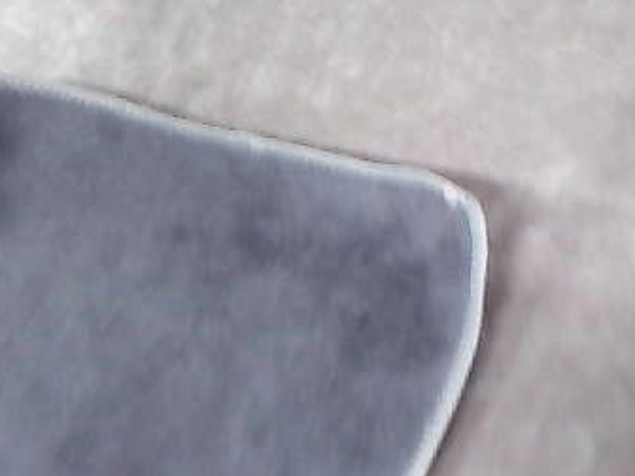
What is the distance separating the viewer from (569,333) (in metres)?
0.23

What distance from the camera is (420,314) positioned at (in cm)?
25.2

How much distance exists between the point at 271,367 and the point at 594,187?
0.373 feet

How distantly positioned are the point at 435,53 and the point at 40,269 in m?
0.17

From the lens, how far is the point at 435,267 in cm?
25.7

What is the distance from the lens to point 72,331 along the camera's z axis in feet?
1.07

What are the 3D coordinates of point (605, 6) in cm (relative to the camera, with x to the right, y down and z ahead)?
(9.0, -7.3, 26.7)

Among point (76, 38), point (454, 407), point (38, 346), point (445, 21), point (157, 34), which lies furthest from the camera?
point (76, 38)

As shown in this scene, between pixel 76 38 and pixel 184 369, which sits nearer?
pixel 184 369

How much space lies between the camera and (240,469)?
0.26 metres

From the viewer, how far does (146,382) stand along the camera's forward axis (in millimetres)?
296

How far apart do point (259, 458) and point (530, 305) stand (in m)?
0.09

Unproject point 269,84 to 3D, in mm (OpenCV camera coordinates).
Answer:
(-17, -57, 330)

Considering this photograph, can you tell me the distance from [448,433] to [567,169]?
85 mm

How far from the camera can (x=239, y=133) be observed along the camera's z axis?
0.32 meters

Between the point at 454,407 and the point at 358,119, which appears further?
the point at 358,119

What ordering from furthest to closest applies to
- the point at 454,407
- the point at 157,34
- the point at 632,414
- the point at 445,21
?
the point at 157,34, the point at 445,21, the point at 454,407, the point at 632,414

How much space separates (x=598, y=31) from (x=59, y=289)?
0.709ft

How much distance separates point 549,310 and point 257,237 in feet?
0.36

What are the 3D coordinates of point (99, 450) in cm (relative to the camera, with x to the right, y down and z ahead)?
(-7.3, 7.2, 29.3)

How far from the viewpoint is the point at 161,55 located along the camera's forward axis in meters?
0.37

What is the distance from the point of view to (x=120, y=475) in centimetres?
28.4
